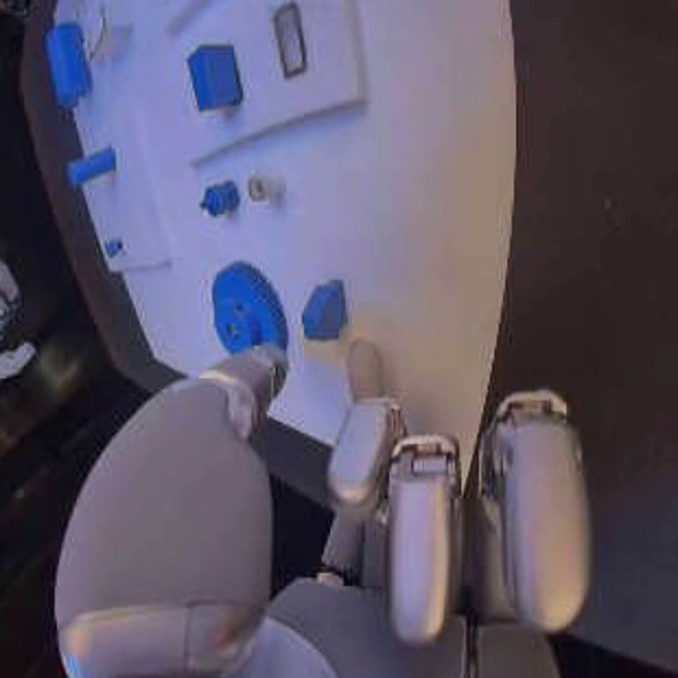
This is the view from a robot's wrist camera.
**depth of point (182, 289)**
9.0 inches

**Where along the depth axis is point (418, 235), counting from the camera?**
4.6 inches

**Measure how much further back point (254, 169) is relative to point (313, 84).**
1.5 inches

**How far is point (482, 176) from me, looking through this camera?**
3.8 inches

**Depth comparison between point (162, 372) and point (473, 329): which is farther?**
point (162, 372)

